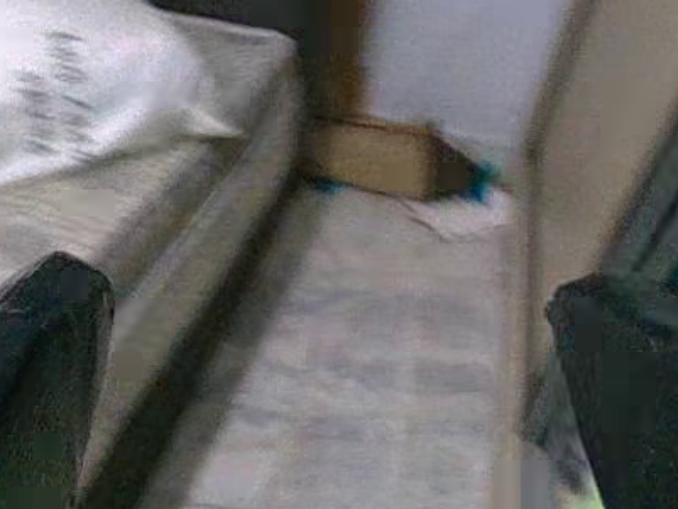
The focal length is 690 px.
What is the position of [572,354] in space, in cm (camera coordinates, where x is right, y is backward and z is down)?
(3.3, -10.2, 1.4)

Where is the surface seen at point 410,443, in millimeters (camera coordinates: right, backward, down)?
(105, -1046, 285)

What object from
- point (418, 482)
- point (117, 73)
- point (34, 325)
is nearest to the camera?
point (34, 325)

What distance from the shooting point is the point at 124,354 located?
697mm

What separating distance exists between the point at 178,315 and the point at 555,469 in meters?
0.546

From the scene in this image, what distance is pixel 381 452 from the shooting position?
102.6 centimetres

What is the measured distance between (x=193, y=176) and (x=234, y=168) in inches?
4.28

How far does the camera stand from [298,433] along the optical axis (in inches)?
40.41

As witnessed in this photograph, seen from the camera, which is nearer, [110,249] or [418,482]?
[110,249]

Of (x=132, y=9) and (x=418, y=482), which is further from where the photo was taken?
(x=418, y=482)

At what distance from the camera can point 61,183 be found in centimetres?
73.4

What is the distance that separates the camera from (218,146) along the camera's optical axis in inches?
34.46

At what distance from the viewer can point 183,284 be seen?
822 mm

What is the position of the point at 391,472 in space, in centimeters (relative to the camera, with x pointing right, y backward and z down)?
(7.5, -100.3, 31.5)

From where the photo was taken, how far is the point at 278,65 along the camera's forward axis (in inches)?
42.40

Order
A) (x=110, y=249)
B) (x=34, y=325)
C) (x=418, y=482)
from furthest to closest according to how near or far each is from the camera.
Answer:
1. (x=418, y=482)
2. (x=110, y=249)
3. (x=34, y=325)

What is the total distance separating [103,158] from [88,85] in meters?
0.081

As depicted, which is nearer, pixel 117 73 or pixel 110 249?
pixel 110 249

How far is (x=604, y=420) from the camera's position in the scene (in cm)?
9.3

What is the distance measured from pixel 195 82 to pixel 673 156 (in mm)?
526

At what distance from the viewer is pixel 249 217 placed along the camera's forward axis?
1042mm

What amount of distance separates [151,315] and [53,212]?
0.151m
